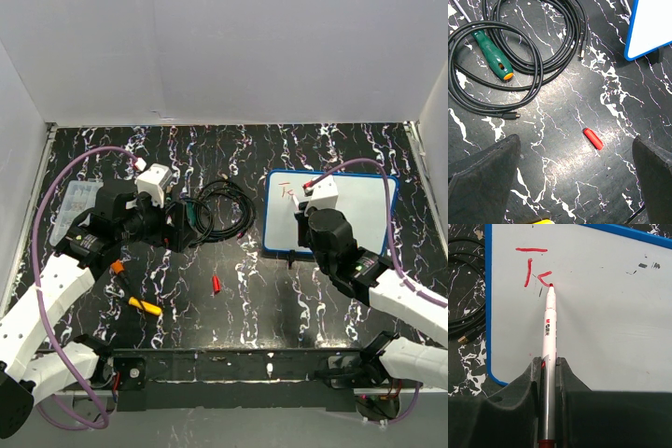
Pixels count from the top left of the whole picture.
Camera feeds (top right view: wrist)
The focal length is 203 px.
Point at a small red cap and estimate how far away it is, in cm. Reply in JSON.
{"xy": [593, 138], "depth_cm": 34.3}
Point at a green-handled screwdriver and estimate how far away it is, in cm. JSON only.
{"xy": [493, 54], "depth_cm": 29.3}
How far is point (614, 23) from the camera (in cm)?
38.8
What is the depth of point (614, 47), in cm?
38.3
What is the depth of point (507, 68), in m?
0.30
